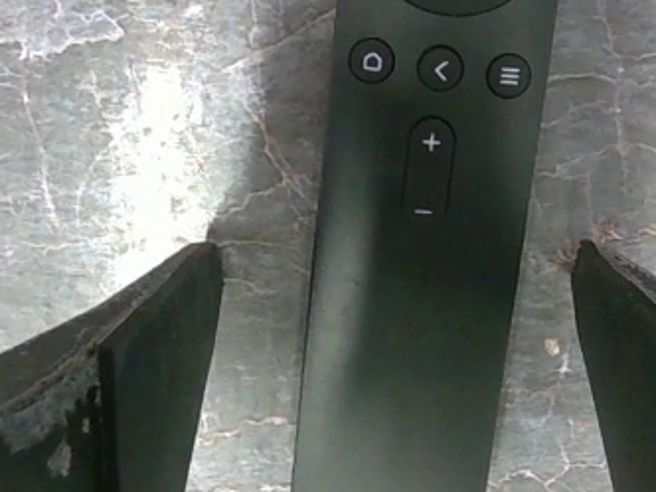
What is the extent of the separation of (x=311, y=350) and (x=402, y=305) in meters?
0.019

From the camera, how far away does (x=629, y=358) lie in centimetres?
11.2

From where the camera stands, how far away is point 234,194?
0.502ft

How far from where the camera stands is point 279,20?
143 millimetres

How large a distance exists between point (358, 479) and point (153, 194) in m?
0.069

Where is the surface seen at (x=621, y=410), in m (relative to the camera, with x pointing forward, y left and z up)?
(0.117, -0.045, -0.025)

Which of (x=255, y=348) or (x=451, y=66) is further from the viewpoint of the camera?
(x=255, y=348)

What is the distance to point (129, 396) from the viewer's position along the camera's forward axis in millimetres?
104

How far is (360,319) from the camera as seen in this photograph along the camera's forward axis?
0.145 metres

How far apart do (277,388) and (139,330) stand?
6.2cm

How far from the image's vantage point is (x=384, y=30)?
13.0cm

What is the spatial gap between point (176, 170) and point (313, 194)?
0.088 ft

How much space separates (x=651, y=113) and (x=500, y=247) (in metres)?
0.039

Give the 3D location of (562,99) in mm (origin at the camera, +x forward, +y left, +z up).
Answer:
(142, -45, 28)

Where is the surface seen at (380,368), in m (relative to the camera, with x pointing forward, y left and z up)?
(0.148, -0.010, -0.023)

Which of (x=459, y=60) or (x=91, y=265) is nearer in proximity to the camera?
(x=459, y=60)

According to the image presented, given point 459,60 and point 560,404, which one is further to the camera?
point 560,404

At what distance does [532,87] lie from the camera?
0.429 ft

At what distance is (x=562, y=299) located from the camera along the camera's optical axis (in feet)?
0.502

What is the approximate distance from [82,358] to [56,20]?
0.078 meters

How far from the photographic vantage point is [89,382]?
9.2 centimetres
